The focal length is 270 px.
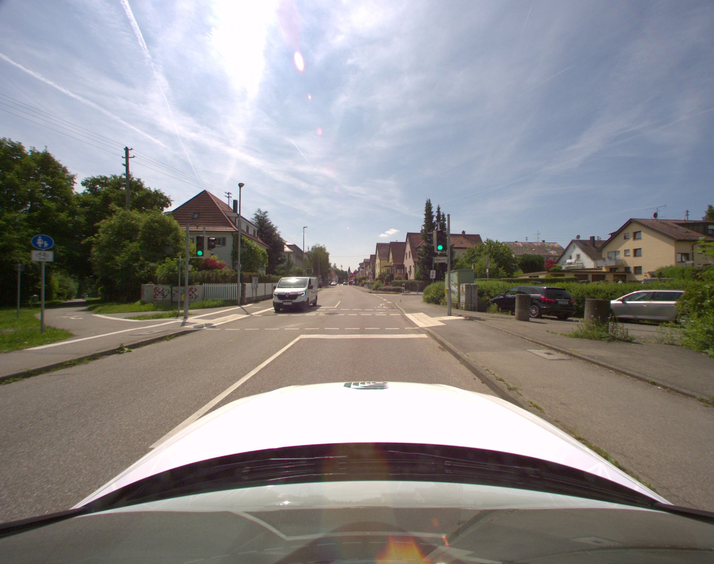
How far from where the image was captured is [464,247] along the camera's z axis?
160 ft

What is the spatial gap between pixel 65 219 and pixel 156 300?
63.0 ft

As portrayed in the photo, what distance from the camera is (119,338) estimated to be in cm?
741

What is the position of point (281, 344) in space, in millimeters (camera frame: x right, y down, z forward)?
(-2097, 1660, 6971)

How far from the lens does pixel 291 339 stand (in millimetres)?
7617

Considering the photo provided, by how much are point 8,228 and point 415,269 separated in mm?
46181

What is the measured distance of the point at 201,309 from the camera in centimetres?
1653

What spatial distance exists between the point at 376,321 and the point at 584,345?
6636 millimetres

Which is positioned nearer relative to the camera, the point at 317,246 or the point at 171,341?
the point at 171,341

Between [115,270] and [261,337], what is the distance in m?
20.0

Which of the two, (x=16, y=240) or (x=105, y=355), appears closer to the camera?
(x=105, y=355)

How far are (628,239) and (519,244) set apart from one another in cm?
3082

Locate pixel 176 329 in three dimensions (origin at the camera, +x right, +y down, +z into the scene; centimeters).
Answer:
(-646, 169, 931)

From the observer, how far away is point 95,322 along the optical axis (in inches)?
505

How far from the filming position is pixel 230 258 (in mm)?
30497

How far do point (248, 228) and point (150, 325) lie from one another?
29334 millimetres

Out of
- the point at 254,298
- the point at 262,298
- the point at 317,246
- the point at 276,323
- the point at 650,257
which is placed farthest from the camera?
the point at 317,246

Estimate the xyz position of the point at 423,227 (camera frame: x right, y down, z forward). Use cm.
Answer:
(889, -755, 3837)

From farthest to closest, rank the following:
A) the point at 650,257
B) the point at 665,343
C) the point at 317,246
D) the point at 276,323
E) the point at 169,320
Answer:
the point at 317,246
the point at 650,257
the point at 169,320
the point at 276,323
the point at 665,343

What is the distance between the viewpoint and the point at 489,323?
29.2 ft

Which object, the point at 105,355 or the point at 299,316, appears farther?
the point at 299,316

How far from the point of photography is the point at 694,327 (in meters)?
5.31

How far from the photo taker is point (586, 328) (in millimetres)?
6578
